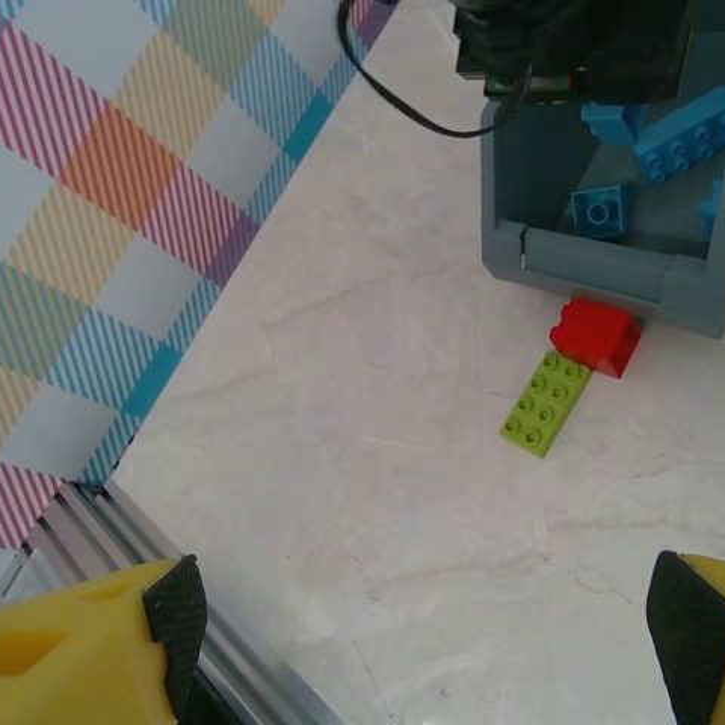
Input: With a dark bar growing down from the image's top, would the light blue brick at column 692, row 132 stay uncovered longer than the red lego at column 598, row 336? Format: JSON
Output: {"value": "no"}
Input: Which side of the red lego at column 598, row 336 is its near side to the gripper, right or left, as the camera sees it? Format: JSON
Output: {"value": "left"}
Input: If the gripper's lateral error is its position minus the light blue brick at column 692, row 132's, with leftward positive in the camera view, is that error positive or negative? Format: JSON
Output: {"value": "positive"}
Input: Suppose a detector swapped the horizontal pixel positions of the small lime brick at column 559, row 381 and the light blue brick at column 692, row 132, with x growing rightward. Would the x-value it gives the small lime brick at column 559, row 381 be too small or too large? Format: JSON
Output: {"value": "too large"}
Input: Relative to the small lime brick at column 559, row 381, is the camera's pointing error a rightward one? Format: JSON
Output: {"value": "no"}
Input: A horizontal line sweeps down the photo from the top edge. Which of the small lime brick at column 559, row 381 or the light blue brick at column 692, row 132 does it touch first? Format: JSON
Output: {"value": "the light blue brick"}
